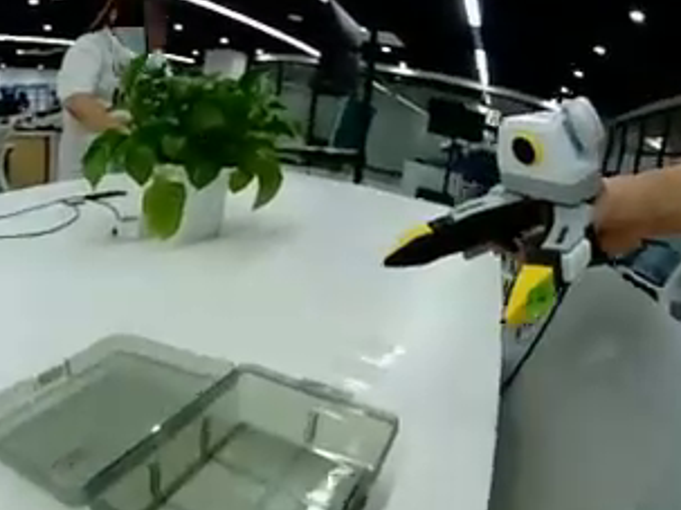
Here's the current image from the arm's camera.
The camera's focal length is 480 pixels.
What is the distance between the camera and pixel 439,263? No need to be exact.
about 36 inches
What is the distance between the camera and pixel 183,311? No need to be exact.
about 19 inches
What is the distance between the camera and pixel 405,176? No need to be exact.
about 219 inches
